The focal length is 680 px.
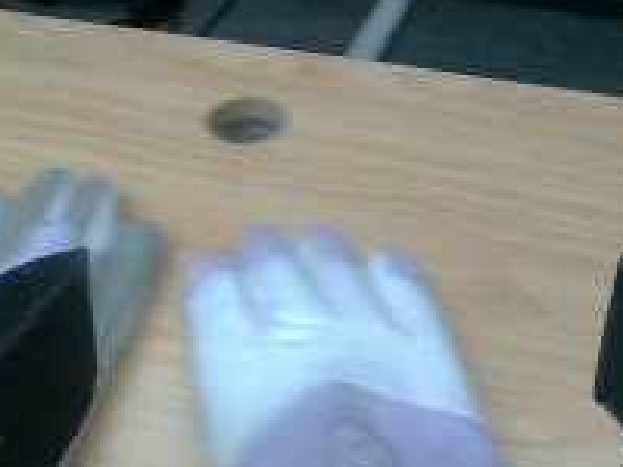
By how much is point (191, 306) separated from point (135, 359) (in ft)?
0.126

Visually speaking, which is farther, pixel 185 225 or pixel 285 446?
pixel 185 225

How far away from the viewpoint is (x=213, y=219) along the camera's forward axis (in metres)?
0.366

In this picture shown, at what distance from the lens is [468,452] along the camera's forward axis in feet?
0.782

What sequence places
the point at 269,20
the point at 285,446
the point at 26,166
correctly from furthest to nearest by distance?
1. the point at 269,20
2. the point at 26,166
3. the point at 285,446

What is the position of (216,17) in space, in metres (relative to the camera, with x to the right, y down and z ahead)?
(-0.230, -0.520, 1.641)

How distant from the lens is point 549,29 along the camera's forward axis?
162.2cm

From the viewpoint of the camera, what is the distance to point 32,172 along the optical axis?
396 mm

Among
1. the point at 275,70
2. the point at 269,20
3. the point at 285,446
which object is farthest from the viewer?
the point at 269,20

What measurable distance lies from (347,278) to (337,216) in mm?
78

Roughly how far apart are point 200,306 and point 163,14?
1.499m

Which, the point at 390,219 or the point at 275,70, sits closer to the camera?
the point at 390,219

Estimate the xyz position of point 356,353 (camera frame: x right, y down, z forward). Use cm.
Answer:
(1.7, 4.6, 26.1)

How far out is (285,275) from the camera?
0.291 meters

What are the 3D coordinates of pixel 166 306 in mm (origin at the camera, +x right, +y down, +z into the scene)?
(-70, 36, 324)

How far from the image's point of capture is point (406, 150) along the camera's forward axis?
0.404 metres

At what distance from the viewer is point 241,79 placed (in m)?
0.460

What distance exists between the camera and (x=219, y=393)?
0.838 ft

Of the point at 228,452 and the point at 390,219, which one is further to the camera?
the point at 390,219

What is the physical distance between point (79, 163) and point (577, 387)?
0.971 ft

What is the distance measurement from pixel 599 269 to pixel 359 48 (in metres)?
1.236

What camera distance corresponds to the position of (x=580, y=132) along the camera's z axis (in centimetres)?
41.4
